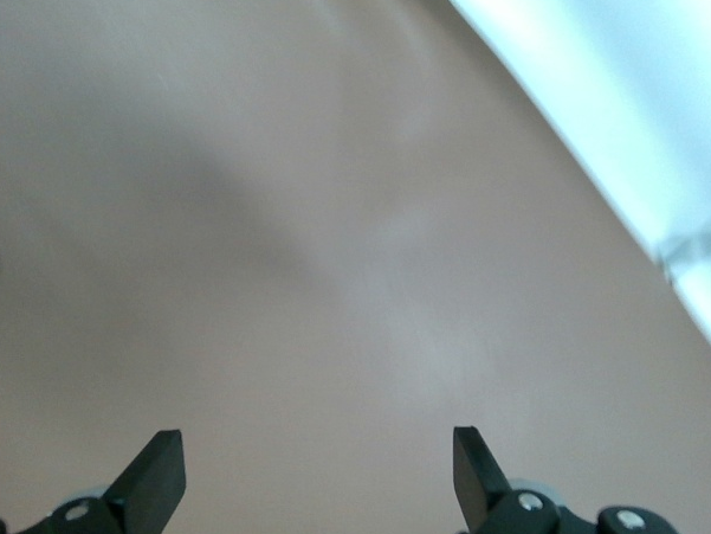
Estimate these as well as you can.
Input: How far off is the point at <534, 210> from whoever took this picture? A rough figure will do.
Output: Approximately 49 centimeters
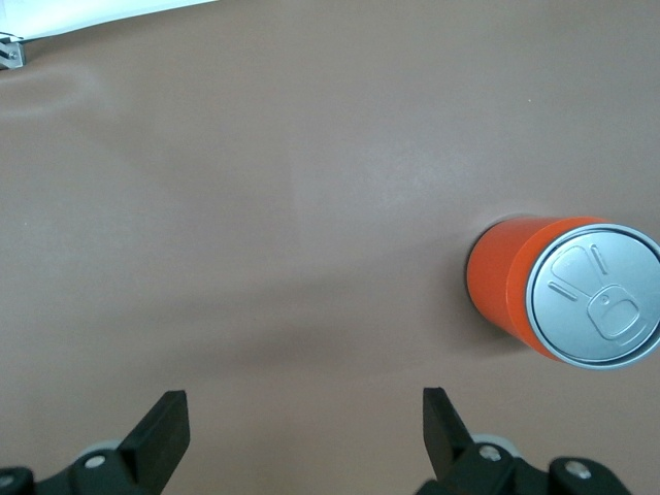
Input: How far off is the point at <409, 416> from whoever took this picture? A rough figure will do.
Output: Approximately 66 centimeters
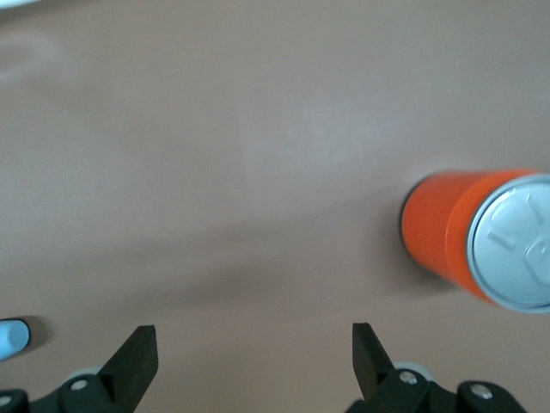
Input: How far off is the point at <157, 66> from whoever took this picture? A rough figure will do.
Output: Approximately 56 centimeters
